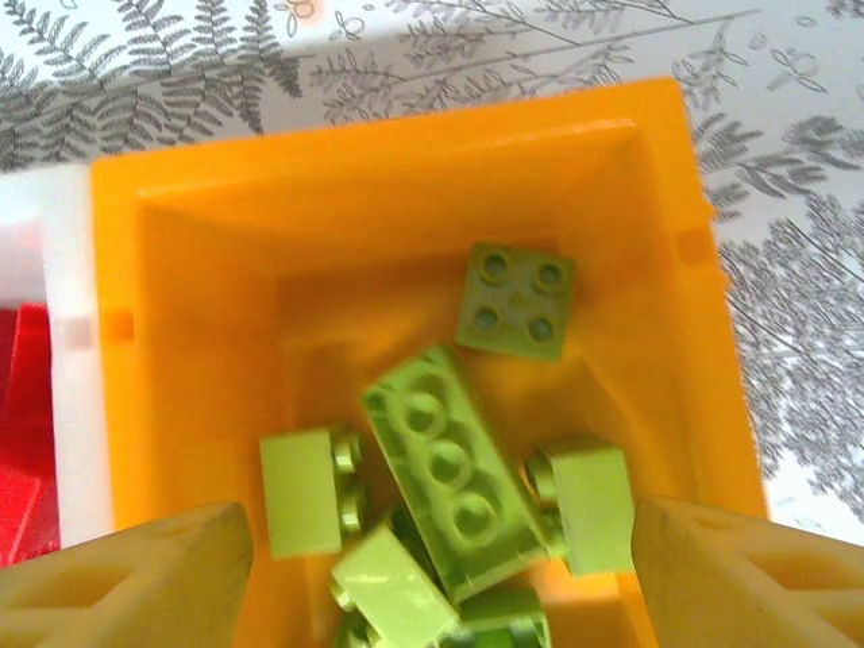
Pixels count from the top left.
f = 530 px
[request] A list of the two items meant to run from left to right was accidentally written right to left. Which item heads that mistaken list, the small light green lego located at x=517, y=297 or the light-green block located at x=380, y=581?
[reply] The small light green lego
[request] From the camera's view, the light-green block located at x=380, y=581 is on which side of the small light green lego located at x=517, y=297: right or left?
[reply] Left
